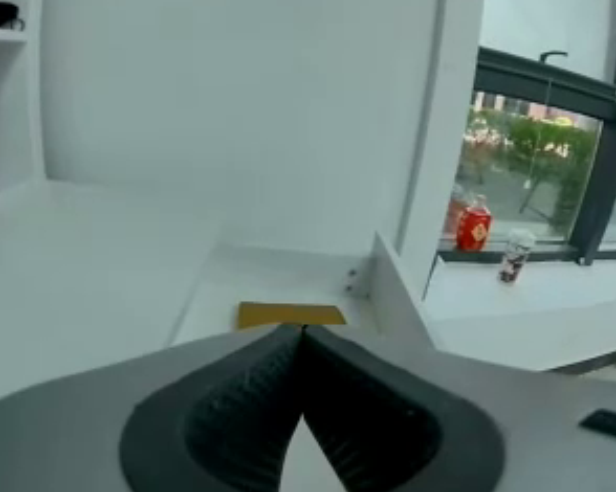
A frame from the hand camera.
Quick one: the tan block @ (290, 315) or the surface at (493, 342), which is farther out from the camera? the surface at (493, 342)
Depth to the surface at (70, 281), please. 27.6 cm
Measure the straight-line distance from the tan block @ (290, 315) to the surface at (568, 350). 97.7 cm
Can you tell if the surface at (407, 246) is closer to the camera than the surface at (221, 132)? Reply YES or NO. NO
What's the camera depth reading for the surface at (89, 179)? 58.7 cm
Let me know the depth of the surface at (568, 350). 86.4 cm
